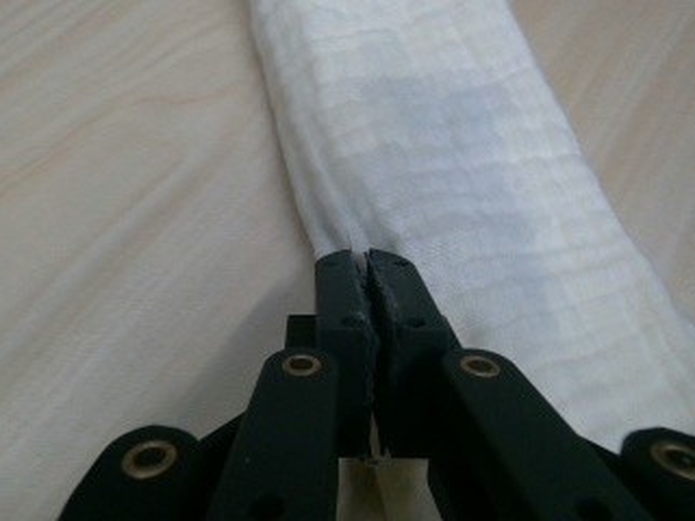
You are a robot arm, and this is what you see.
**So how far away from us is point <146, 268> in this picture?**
about 0.115 m

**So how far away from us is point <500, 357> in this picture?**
about 0.075 m

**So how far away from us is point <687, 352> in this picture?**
about 0.103 m

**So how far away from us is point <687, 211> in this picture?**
about 0.142 m

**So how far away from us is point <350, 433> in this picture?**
about 0.076 m

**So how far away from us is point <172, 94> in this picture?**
about 0.136 m

